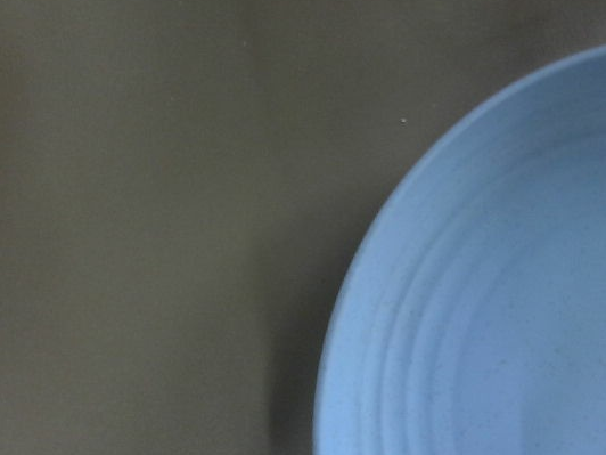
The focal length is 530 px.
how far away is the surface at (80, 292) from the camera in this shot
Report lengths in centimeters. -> 16.9
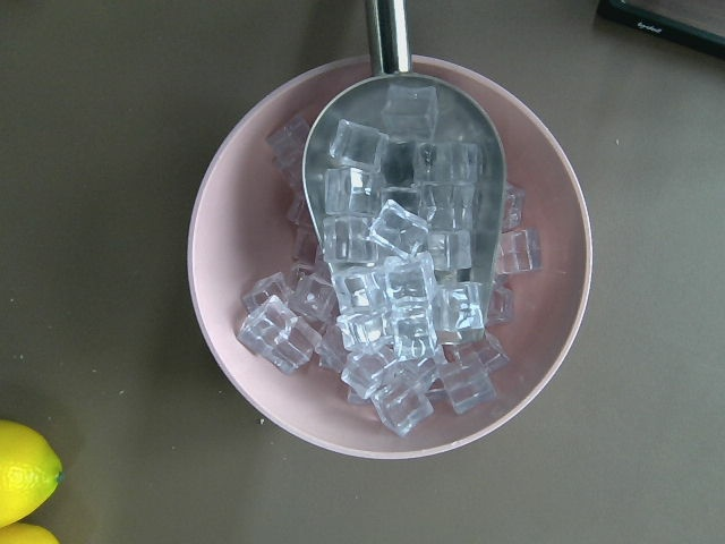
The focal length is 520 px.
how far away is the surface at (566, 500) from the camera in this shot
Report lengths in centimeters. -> 36.3
